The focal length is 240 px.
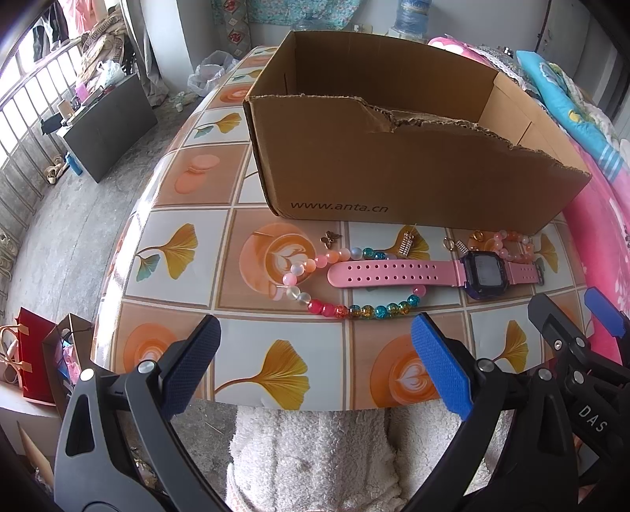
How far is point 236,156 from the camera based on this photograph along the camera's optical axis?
24.7 centimetres

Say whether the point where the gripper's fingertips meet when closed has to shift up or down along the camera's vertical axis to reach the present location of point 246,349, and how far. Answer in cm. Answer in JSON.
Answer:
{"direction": "down", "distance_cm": 3.5}

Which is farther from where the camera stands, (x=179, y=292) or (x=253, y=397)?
(x=179, y=292)

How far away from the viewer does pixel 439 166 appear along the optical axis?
0.141 meters

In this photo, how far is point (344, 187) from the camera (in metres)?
0.168

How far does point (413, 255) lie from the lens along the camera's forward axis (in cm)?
19.2

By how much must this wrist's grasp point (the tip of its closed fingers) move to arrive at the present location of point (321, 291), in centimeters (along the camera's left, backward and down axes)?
(-0.4, -4.7, -0.5)

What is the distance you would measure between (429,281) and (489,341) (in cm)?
8.0

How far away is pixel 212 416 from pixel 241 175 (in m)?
0.599

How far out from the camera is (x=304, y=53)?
9.29 inches

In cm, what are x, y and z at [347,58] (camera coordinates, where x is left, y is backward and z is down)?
(-4.1, -24.2, -25.1)

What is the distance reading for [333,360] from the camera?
0.503ft

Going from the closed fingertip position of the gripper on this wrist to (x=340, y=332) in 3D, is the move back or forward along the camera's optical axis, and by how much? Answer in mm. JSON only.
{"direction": "forward", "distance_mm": 32}

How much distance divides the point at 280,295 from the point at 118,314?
153 mm

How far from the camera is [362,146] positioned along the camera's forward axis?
0.133 meters

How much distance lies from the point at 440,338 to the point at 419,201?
124 mm

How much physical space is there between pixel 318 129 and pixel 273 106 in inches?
1.13

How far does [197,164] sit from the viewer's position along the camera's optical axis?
0.791 feet

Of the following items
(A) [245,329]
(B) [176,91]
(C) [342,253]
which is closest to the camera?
(A) [245,329]

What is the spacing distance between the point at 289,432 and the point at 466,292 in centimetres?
17.7

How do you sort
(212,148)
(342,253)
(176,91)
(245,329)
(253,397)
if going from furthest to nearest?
(176,91) → (212,148) → (342,253) → (245,329) → (253,397)

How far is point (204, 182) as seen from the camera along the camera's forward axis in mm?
228

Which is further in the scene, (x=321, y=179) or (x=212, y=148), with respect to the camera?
(x=212, y=148)

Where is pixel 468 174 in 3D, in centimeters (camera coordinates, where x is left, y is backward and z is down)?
(-11.0, -14.5, -5.6)

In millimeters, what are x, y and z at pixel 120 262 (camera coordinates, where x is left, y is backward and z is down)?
(195, -182, 12)

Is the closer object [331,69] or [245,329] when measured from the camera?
[245,329]

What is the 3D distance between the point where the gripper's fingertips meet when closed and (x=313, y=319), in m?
0.039
